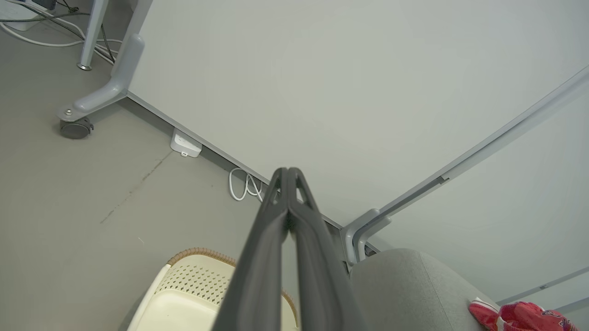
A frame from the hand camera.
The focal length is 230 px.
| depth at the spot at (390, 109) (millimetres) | 654 |
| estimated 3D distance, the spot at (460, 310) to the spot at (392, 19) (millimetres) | 697 |
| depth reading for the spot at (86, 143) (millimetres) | 556 |
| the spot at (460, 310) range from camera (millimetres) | 495 |
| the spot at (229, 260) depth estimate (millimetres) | 433 |
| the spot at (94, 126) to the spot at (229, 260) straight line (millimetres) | 535 |
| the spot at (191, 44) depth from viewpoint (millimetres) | 581 |
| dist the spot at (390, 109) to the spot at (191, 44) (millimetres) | 573 |
